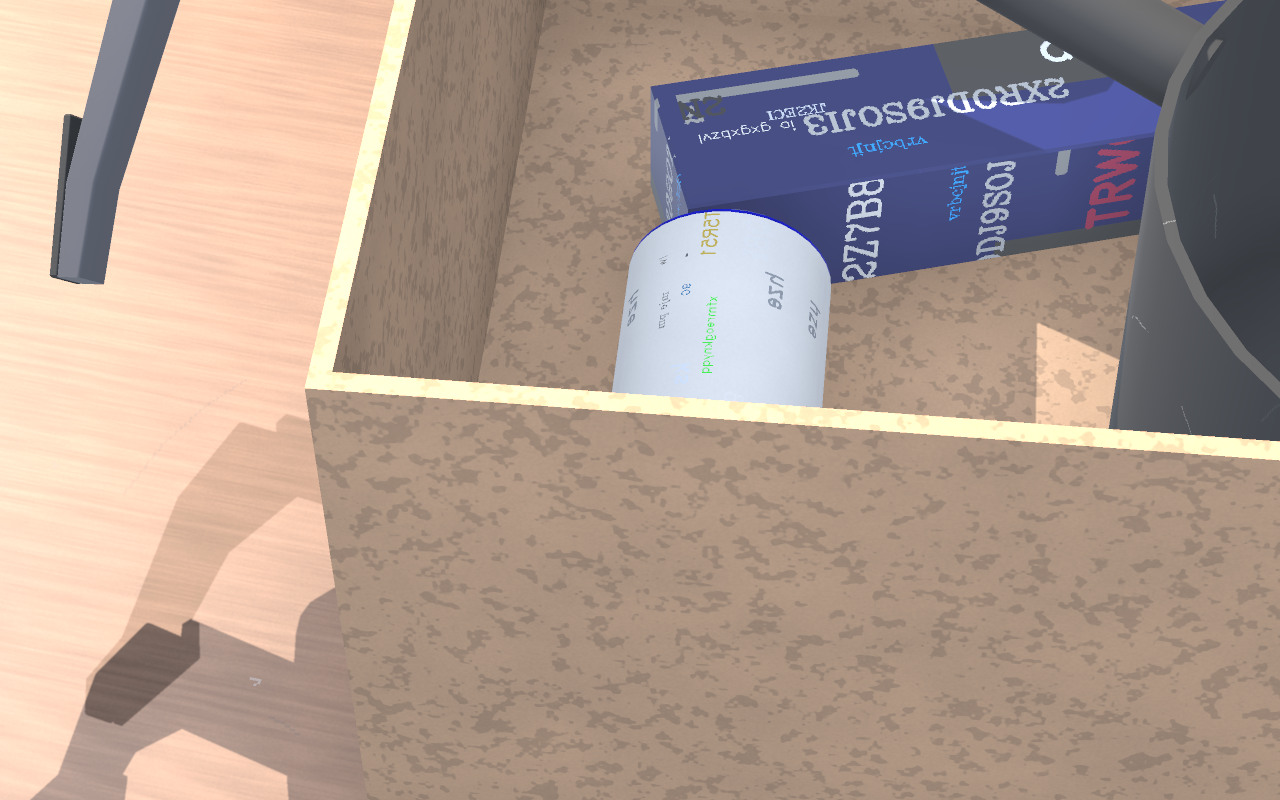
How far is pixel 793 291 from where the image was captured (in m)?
0.693

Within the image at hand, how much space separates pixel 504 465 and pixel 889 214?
0.785 feet

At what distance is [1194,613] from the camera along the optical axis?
543mm

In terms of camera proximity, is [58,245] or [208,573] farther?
[208,573]

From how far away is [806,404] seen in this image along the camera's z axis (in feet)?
2.225

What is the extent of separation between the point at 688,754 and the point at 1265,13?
234 mm

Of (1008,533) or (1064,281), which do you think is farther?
(1064,281)

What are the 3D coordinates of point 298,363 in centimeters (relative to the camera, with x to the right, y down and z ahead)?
(-9.2, -1.0, 74.4)

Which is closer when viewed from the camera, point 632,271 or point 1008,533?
point 1008,533

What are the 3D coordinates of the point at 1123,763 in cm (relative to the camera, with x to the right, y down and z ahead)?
(10.3, 7.7, 58.6)

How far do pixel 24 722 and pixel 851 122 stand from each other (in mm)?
266

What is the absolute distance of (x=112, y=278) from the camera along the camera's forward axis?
76.5cm

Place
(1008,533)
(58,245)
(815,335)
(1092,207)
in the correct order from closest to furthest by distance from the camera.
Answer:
(1008,533) → (58,245) → (815,335) → (1092,207)

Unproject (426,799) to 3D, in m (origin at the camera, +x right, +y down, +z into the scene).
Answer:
(-0.048, 0.091, 0.626)

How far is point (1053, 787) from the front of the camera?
596 millimetres

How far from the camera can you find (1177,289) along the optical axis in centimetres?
61.0

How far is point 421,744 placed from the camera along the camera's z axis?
60.8 cm

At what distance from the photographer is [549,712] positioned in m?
0.593

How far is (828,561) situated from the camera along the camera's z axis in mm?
542

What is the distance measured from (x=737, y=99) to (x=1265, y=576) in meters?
0.262

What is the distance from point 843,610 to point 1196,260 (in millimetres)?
220

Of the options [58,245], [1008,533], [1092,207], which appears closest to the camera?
[1008,533]

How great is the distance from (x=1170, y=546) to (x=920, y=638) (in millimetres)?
58
